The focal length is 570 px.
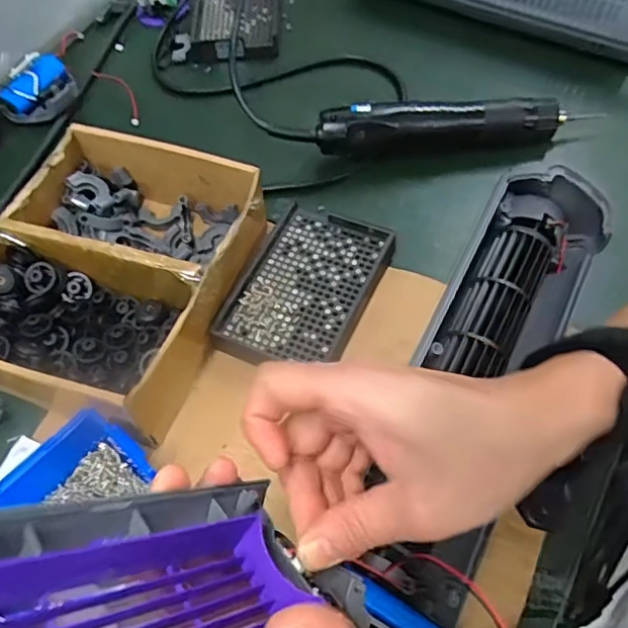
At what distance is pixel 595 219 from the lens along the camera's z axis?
416mm

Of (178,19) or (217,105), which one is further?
(178,19)

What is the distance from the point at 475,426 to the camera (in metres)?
0.22

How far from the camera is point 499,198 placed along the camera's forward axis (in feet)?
1.31

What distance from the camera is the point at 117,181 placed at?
47.4 centimetres

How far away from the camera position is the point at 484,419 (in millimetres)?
223

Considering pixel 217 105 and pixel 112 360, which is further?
pixel 217 105

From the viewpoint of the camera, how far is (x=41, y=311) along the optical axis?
0.41 meters

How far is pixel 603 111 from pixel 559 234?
0.19m

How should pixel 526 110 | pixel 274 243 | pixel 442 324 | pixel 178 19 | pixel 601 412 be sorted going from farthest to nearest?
1. pixel 178 19
2. pixel 526 110
3. pixel 274 243
4. pixel 442 324
5. pixel 601 412

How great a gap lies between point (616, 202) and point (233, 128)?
1.105 ft

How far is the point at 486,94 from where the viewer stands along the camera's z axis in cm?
59.8

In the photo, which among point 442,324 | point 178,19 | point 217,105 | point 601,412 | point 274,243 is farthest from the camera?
point 178,19

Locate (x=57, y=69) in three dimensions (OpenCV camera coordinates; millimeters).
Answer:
(-255, -241, 564)

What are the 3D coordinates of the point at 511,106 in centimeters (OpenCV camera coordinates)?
(15.9, -16.8, 49.6)

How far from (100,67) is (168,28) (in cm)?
8.6

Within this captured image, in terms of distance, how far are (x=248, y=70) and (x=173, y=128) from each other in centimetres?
11.3

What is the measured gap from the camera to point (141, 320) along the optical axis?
16.16 inches

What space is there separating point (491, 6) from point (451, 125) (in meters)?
0.18

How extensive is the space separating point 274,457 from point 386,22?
1.793 feet

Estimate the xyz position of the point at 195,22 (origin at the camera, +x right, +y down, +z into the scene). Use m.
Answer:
(-0.129, -0.312, 0.629)

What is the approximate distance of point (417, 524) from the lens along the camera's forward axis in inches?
8.55

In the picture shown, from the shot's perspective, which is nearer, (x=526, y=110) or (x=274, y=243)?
(x=274, y=243)
